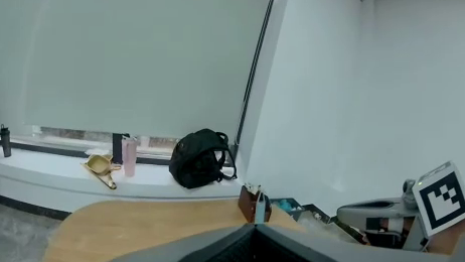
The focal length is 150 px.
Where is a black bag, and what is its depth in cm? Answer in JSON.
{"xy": [194, 165], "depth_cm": 86.9}
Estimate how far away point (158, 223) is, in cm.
50.3
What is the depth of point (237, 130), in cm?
124.0
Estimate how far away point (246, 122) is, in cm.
119.1
